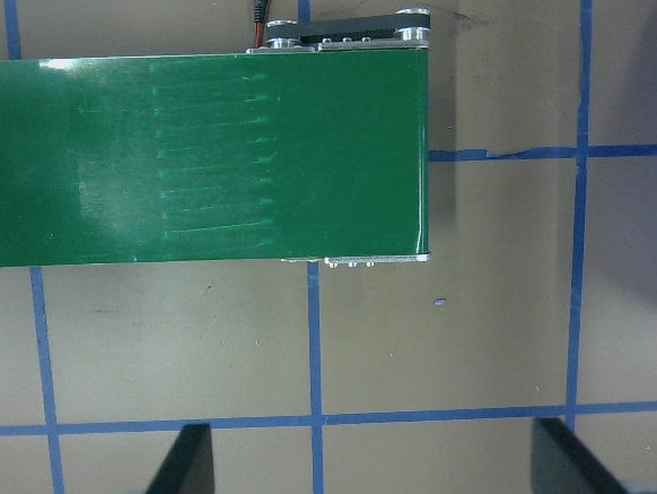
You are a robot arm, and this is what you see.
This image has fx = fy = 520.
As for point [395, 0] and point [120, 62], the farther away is point [395, 0].
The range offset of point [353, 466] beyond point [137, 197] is 11.6 centimeters.
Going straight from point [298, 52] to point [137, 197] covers 15.6 centimeters.
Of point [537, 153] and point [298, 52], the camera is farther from point [537, 153].
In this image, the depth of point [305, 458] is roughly 49.4 centimeters.
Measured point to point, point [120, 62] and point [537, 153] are 34.3 centimeters apart.
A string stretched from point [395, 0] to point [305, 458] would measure 41.5 centimeters.
